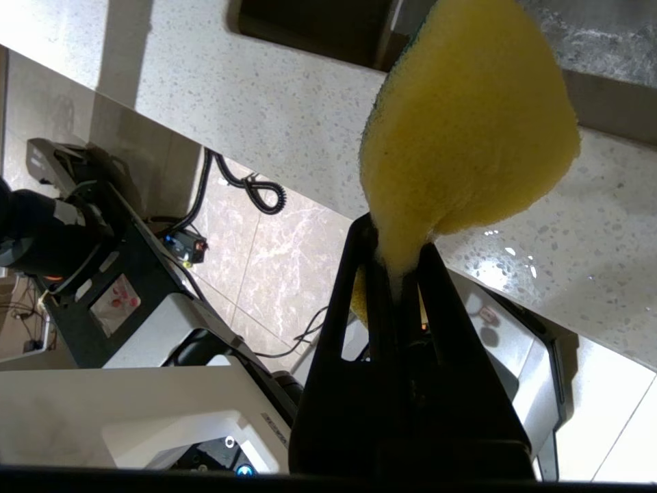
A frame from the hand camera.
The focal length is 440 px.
| depth at the point at (230, 60) (inches) | 15.9 |
| depth at the point at (209, 430) (inches) | 14.3 |
| depth at the point at (121, 114) (inches) | 81.8 |
| depth at the point at (106, 111) (inches) | 85.0 |
| depth at the point at (81, 411) (inches) | 9.7 |
